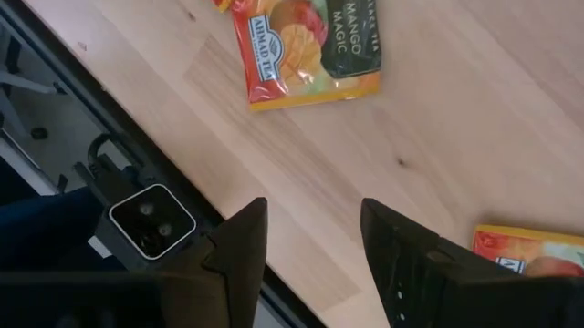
The black frame rail at (290, 311) sits on which side of the fingers, left or right? Return JSON.
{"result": "left"}
Does pointing the jaws straight at the black frame rail at (290, 311) require an upward or a downward shift in the gripper camera image? Return JSON.
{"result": "down"}
Robot, how far forward along the gripper's axis is the black frame rail at (290, 311) from your fingertips? I need it in inches. Return JSON.
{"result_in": 2.6}
